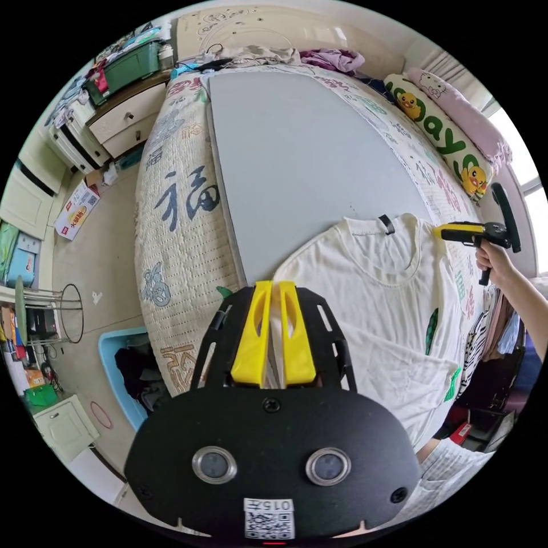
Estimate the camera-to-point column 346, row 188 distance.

7.6 in

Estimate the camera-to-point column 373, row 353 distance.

6.6 in

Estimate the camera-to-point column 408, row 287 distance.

7.4 in

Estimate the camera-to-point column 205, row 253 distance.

6.9 in

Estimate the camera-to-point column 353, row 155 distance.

8.3 in

